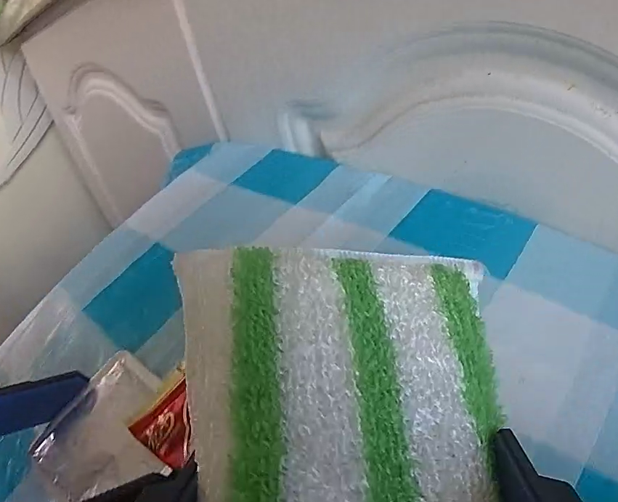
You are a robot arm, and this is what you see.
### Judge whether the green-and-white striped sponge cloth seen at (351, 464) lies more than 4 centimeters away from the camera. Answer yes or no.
yes

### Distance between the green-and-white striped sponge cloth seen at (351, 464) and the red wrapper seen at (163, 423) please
They're about 8 centimeters apart.

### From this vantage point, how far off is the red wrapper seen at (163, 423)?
Roughly 14 centimeters from the viewpoint.

